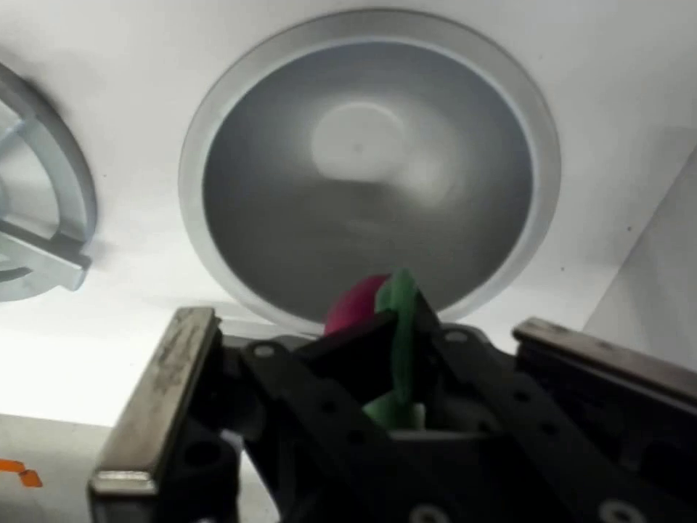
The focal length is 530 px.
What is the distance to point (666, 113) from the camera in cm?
20.8

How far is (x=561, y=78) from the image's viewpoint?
7.98 inches

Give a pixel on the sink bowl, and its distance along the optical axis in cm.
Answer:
[369,225], 25.4 cm

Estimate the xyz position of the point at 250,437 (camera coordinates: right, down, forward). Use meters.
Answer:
(-0.018, 0.032, 0.096)

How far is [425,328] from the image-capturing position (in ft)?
0.451

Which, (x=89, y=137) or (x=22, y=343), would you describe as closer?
(x=89, y=137)

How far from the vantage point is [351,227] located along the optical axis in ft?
0.835

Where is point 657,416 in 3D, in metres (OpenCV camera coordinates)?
(0.059, 0.030, 0.107)

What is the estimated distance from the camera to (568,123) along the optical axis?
0.213 meters

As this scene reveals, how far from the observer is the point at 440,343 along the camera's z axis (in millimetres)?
128

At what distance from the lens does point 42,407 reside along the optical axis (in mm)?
319

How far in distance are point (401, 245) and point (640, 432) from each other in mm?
154

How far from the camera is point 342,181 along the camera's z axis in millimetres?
241

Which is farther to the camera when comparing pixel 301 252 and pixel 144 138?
pixel 301 252

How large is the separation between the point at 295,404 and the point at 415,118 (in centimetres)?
15.2

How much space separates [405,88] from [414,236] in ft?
0.223

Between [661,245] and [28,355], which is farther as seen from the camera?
[28,355]

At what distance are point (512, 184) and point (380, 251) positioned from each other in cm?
6.7
